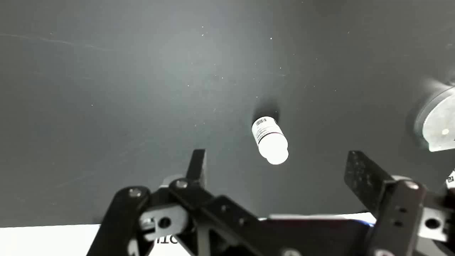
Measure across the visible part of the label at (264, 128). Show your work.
Real size ≈ 5.2 cm
Opposite edges: (252, 133), (277, 124)
Apparent size = √((277 − 252)² + (133 − 124)²) = 27 px
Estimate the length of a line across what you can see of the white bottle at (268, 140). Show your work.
Real size ≈ 5.3 cm
Opposite edges: (257, 145), (283, 135)
Apparent size = √((283 − 257)² + (145 − 135)²) = 28 px
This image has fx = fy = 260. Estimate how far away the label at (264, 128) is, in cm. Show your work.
Depth = focal length × real size / apparent size = 260 × 5.2 / 27 = 50.1 cm
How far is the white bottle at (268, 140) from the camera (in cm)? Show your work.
Depth = focal length × real size / apparent size = 260 × 5.3 / 28 = 49.2 cm
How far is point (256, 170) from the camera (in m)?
0.64
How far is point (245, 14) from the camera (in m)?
0.44
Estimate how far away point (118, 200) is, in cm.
10.4
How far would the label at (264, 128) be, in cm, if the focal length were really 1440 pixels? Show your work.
Depth = focal length × real size / apparent size = 1440 × 5.2 / 27 = 277.3 cm
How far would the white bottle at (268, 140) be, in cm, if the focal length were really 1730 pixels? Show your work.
Depth = focal length × real size / apparent size = 1730 × 5.3 / 28 = 327.5 cm
